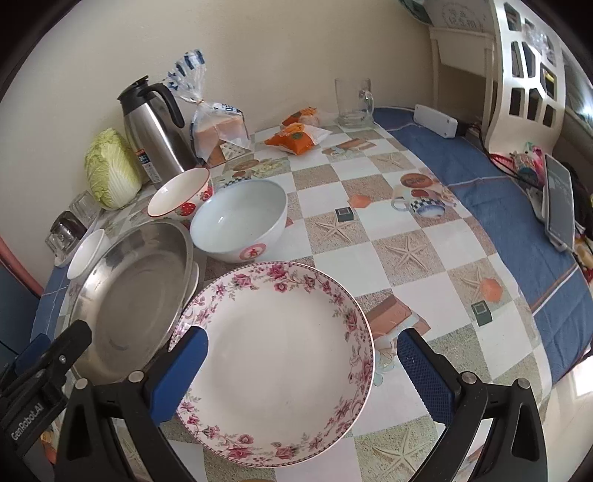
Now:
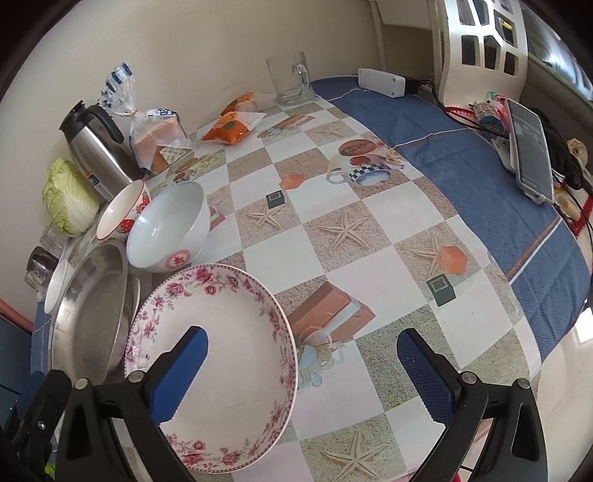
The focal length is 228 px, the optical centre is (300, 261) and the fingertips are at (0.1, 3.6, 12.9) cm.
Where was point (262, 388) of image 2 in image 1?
[327, 383]
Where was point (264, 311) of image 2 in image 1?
[339, 313]
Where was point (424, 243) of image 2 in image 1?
[470, 273]
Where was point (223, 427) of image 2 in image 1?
[275, 421]
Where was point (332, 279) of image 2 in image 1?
[396, 293]
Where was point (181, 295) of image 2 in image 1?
[246, 287]
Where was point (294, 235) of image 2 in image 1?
[363, 249]
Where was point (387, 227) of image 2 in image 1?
[442, 255]
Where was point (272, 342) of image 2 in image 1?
[343, 342]
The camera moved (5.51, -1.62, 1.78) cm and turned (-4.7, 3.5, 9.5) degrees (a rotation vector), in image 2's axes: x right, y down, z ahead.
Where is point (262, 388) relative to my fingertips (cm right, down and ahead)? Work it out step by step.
In image 1: (327, 383)
Lens distortion: too large to triangulate
Depth ≈ 15.3 cm
Right of the camera ≈ -2.9 cm
Down from the camera ≈ 9.6 cm
From the fingertips = (right, down, depth) - fingertips = (-2.9, 9.6, 15.3) - (0.1, 3.6, 12.9) = (-3.0, 6.0, 2.4) cm
Between the fingers? no
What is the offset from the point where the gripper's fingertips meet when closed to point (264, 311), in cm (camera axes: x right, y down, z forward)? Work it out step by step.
In image 1: (339, 313)
Lens distortion: small
With the camera's turn undone = (339, 313) rotated by (4.7, -3.5, -9.5) degrees = (331, 288)
Disparity in x = 331 - 264 = 67 px
Pixels from centre = 331 - 300 = 31 px
Depth = (focal length · move right - pixels from centre · move ahead) / disparity = (228 · 5.51 - 31 · 1.78) / 67 = (1256.28 - 55.18) / 67 = 1201.1 / 67 = 17.9 cm
Right of the camera = (x - centre x) · depth / focal length = (264 - 300) · 17.9 / 228 = -2.8 cm
Down from the camera = (y - centre y) · depth / focal length = (311 - 261) · 17.9 / 228 = 3.9 cm
From the fingertips = (right, down, depth) - fingertips = (-2.8, 3.9, 17.9) - (0.1, 3.6, 12.9) = (-2.9, 0.3, 5.0) cm
Between the fingers? no
